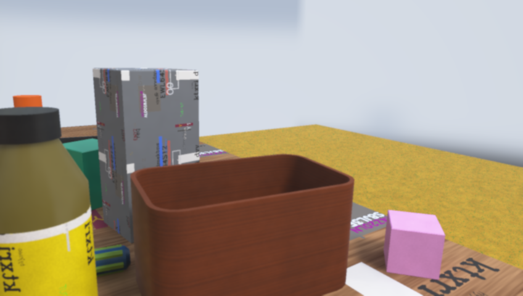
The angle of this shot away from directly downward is 77 deg.
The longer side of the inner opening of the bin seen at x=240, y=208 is 0.13 m.
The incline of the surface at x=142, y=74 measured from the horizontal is 89 deg.
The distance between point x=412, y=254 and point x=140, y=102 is 0.23 m.
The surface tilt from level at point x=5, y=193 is 64 deg.
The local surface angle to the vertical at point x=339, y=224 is 0 deg.
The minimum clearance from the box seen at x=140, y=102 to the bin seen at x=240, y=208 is 0.04 m.
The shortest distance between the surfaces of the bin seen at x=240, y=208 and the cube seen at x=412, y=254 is 0.03 m.
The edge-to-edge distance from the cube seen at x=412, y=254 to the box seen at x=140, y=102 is 0.17 m.
